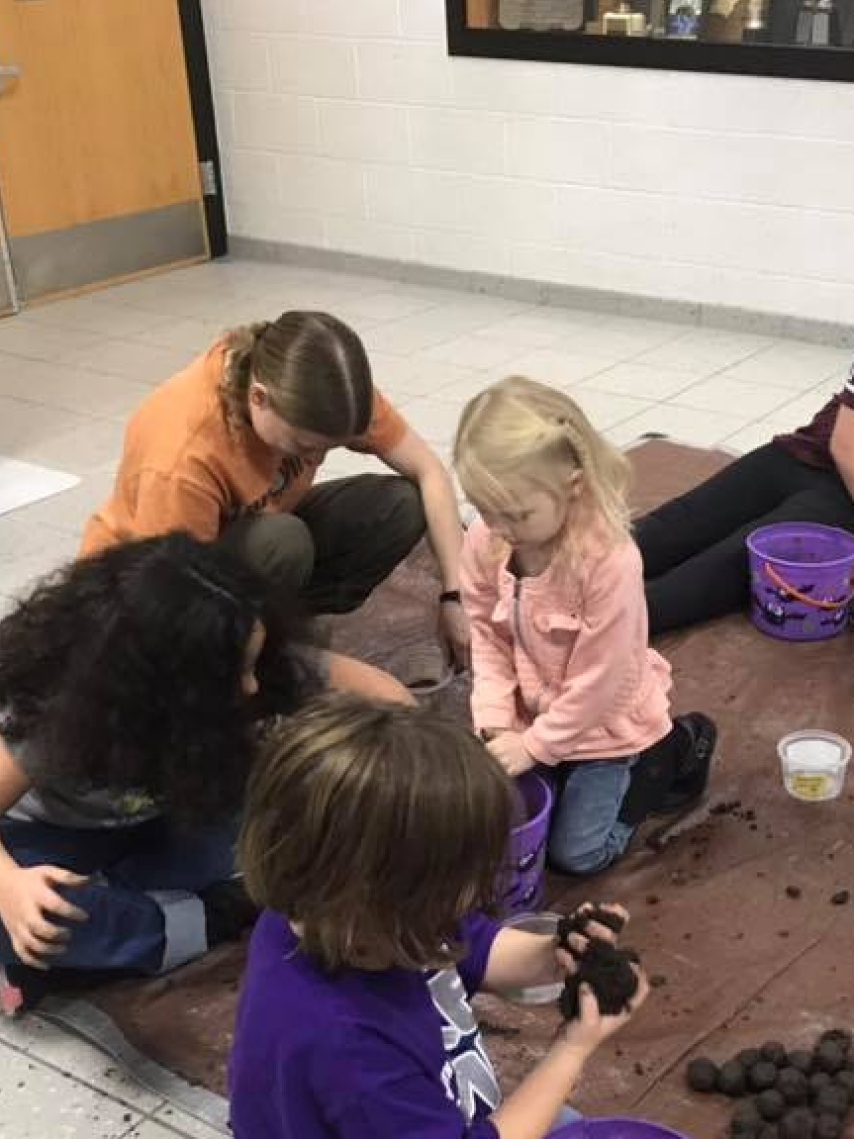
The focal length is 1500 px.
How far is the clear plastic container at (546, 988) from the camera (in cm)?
207.0
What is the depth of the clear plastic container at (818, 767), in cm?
252.5
